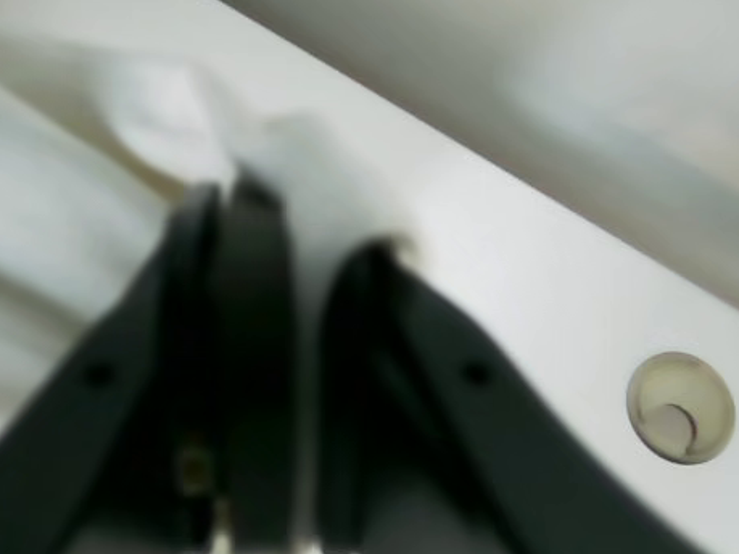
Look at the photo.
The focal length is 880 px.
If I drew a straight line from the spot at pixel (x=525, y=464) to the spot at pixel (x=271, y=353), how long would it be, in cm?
3.2 centimeters
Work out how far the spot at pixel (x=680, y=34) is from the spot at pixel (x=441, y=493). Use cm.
50.1 centimeters
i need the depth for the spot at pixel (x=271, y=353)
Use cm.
9.4 centimeters
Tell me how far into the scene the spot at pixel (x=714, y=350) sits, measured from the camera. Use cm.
55.1 centimeters
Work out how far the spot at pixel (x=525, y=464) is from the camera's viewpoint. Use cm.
7.4 centimeters
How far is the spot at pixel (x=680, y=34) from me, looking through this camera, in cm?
52.4 centimeters
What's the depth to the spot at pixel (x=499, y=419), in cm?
7.9 centimeters
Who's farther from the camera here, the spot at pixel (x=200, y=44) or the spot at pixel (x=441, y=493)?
The spot at pixel (x=200, y=44)
